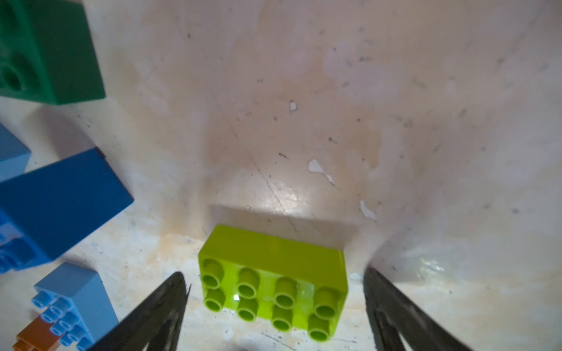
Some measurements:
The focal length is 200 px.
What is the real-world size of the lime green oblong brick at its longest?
about 6.5 centimeters
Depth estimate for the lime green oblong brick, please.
about 8.3 centimeters
